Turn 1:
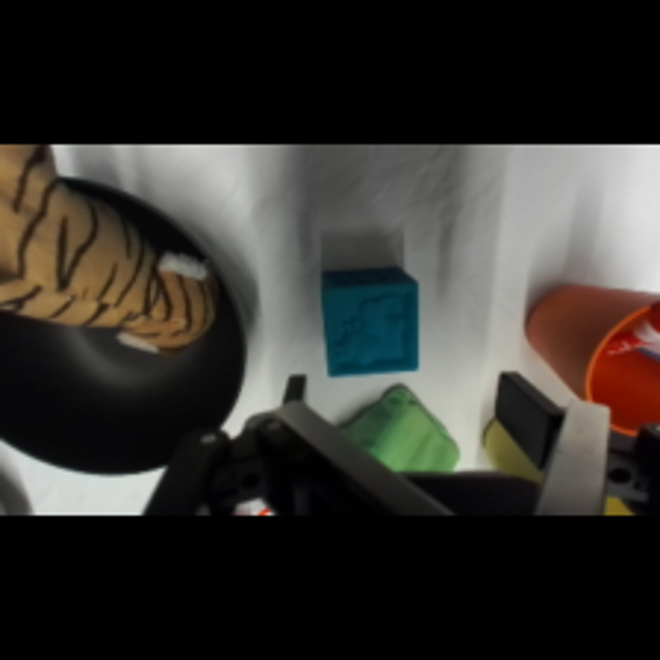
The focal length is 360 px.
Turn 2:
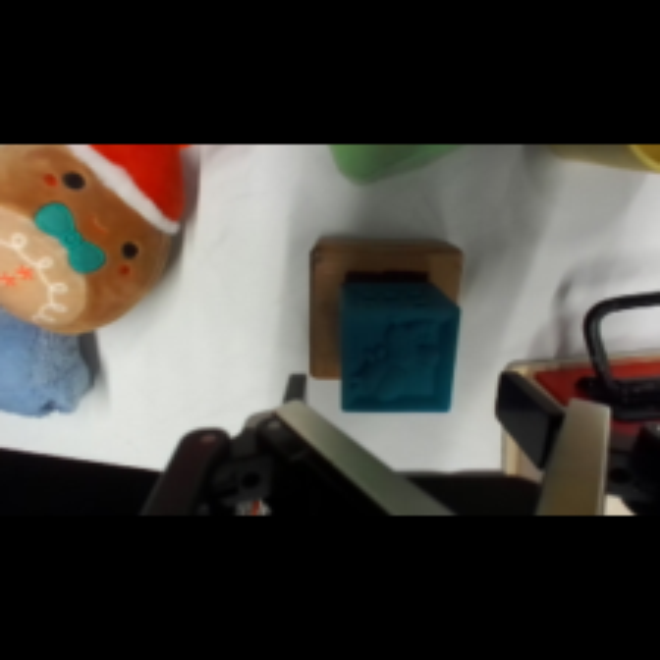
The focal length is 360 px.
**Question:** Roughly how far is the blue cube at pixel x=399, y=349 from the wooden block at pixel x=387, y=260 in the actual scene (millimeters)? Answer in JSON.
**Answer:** {"result_mm": 58}

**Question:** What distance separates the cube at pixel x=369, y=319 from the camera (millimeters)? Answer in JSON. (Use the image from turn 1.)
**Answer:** {"result_mm": 208}

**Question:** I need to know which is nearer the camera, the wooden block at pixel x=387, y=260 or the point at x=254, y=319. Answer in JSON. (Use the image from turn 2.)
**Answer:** {"result": "wooden block at pixel x=387, y=260"}

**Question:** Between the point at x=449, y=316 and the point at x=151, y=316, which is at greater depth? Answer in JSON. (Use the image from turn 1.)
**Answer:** {"result": "point at x=449, y=316"}

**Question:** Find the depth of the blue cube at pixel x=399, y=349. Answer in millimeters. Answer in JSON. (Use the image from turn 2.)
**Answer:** {"result_mm": 172}

